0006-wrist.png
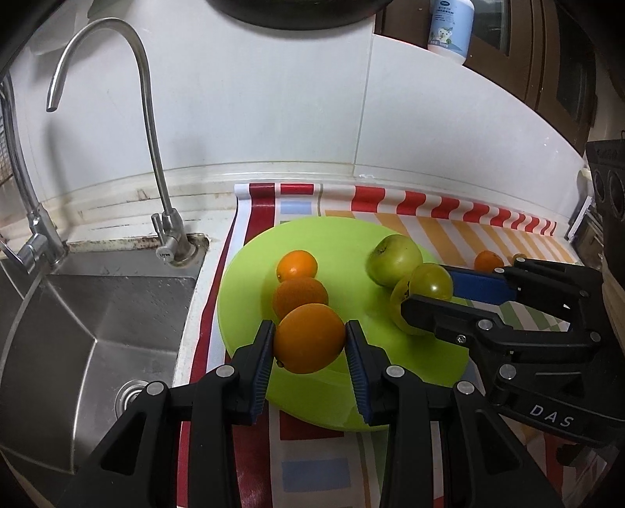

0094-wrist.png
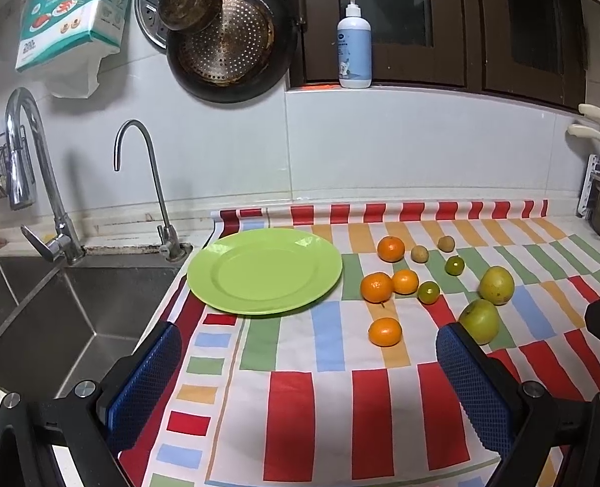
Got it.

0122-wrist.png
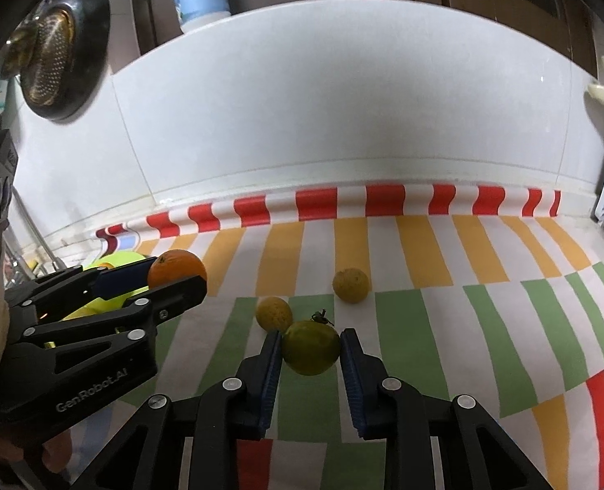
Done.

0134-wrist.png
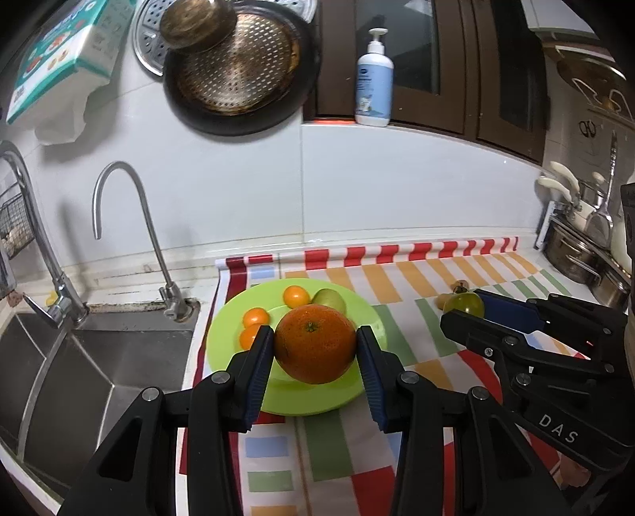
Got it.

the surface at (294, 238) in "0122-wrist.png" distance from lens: 26.7 centimetres
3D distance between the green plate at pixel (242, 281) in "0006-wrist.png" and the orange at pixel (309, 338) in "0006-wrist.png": 10.5 centimetres
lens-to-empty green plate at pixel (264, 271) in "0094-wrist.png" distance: 44.4 centimetres
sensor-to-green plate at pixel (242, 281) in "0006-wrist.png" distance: 19.1 centimetres
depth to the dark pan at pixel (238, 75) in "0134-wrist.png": 22.5 centimetres
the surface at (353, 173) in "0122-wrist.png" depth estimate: 26.8 centimetres
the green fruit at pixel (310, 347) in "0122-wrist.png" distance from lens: 10.4 centimetres
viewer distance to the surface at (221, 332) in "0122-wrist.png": 18.6 centimetres
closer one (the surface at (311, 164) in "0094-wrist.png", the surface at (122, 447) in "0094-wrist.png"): The surface at (122, 447) in "0094-wrist.png"
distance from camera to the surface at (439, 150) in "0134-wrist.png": 36.4 centimetres
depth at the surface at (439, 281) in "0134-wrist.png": 40.3 centimetres
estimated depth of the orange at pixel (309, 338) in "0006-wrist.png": 10.3 centimetres
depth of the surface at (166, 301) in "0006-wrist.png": 22.1 centimetres
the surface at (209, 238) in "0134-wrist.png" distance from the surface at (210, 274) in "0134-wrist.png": 6.6 centimetres
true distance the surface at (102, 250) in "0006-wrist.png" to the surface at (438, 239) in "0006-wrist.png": 48.1 centimetres
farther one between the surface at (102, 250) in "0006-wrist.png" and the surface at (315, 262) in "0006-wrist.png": The surface at (102, 250) in "0006-wrist.png"
